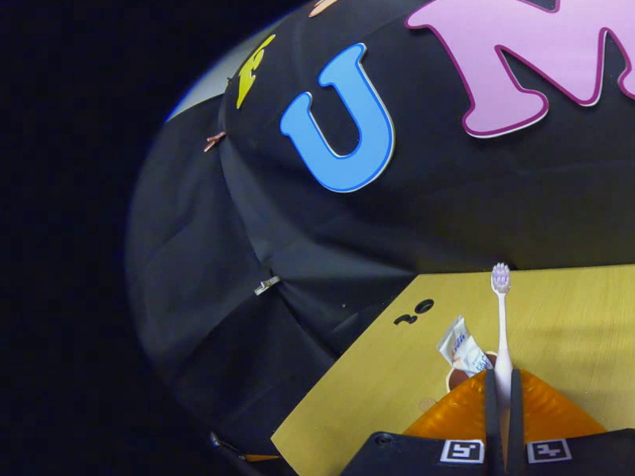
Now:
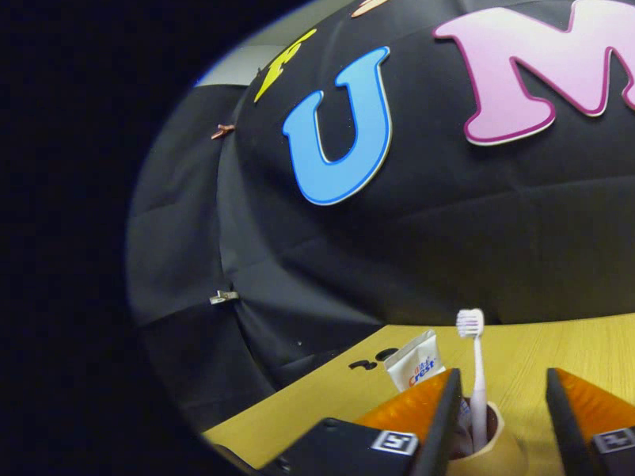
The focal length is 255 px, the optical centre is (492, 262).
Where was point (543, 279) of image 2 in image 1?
[550, 240]
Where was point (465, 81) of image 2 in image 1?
[453, 75]
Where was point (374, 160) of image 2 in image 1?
[383, 153]
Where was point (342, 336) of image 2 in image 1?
[381, 290]
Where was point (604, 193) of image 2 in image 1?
[599, 174]
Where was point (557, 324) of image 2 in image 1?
[564, 273]
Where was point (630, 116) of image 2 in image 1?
[627, 105]
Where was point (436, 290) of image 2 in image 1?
[459, 246]
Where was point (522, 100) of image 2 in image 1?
[514, 92]
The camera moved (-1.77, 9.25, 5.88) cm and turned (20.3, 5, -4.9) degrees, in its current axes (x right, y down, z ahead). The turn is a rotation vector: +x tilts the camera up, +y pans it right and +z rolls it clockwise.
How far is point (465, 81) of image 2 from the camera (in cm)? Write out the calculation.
In image 1: (453, 75)
Lens distortion: too large to triangulate
Depth by eye ≈ 25.7 cm
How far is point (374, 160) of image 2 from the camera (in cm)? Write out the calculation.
In image 1: (383, 153)
Lens distortion: too large to triangulate
Depth by eye ≈ 33.9 cm
